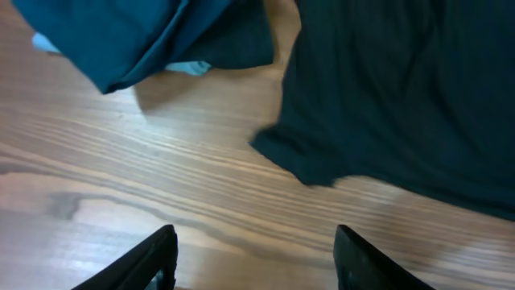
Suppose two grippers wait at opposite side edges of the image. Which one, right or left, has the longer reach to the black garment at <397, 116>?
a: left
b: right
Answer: a
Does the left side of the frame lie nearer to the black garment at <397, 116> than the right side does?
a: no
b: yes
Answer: a
